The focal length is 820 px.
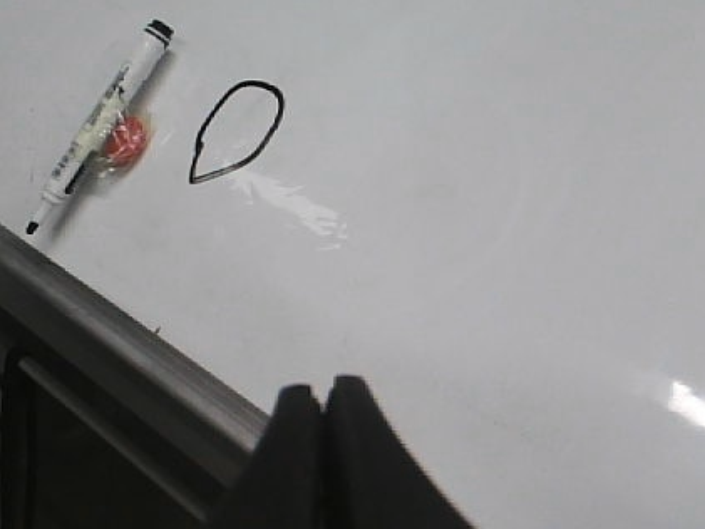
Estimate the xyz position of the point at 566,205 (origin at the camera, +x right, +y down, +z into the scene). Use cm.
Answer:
(9.1, -2.5, 35.1)

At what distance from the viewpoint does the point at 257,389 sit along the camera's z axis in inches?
15.51

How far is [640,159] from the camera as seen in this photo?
343 millimetres

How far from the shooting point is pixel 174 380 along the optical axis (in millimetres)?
408

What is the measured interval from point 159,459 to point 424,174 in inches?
9.47

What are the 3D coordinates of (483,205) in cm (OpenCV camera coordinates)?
(5.8, -2.7, 36.7)

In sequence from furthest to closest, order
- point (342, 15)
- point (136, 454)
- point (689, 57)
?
point (136, 454) → point (342, 15) → point (689, 57)

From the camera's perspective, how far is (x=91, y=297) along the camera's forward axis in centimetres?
44.8

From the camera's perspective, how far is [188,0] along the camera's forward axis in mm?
467

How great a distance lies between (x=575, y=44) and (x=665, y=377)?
0.150 metres

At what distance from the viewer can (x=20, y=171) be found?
0.490 meters

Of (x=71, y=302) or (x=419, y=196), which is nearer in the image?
(x=419, y=196)

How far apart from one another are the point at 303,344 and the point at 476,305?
0.279ft

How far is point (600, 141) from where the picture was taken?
352mm

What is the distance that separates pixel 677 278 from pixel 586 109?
0.083 meters

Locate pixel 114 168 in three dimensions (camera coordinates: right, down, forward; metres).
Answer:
(-0.135, -0.055, 0.459)

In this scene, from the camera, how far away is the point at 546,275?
34.8 centimetres

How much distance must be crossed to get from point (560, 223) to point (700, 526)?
12.5cm

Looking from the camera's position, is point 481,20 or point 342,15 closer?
point 481,20

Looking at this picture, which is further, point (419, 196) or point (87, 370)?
point (87, 370)

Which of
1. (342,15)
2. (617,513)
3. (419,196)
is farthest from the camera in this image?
(342,15)

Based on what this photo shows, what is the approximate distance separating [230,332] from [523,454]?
153 mm

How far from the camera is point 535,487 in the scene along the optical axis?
1.089 ft
